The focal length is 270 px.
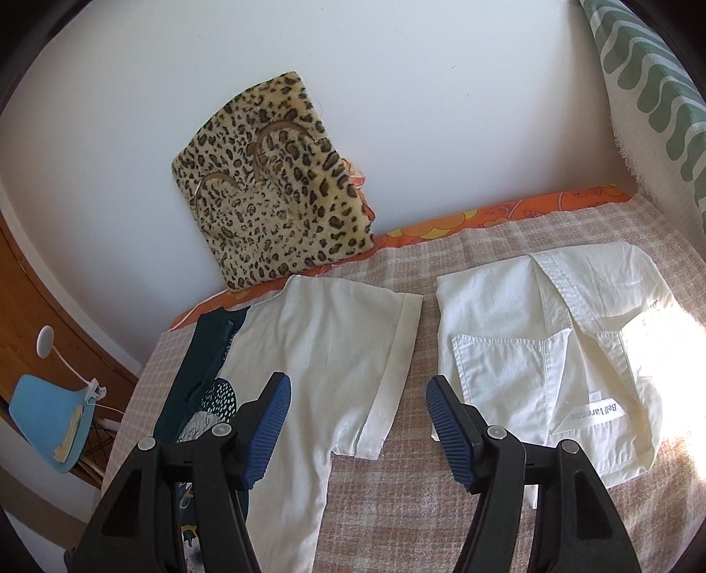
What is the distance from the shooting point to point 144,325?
3.394 ft

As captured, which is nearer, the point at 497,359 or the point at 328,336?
the point at 497,359

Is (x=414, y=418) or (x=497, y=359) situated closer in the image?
(x=497, y=359)

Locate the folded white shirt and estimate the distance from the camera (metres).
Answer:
(552, 352), 0.159 metres

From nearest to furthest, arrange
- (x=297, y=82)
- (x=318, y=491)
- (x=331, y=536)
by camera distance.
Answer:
(x=331, y=536), (x=318, y=491), (x=297, y=82)

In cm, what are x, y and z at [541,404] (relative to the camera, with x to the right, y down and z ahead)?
(12.5, 6.7, 14.3)

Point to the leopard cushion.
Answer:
[274, 198]

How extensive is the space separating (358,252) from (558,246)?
0.986 ft

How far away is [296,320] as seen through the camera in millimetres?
377

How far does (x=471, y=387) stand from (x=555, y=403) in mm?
65

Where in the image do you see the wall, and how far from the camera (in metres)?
(397,88), 0.336 metres

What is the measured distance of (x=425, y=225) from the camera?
0.421 metres

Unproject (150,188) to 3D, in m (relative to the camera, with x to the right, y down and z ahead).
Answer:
(-0.529, -0.302, 0.505)

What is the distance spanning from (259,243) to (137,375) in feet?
5.801

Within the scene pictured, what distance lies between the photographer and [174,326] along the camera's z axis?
0.669m

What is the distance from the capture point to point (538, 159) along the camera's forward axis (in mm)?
368

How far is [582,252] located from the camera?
0.202m

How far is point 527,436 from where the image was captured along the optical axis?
0.443ft

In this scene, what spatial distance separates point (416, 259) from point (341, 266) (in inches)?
5.07

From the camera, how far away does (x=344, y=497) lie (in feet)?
0.625
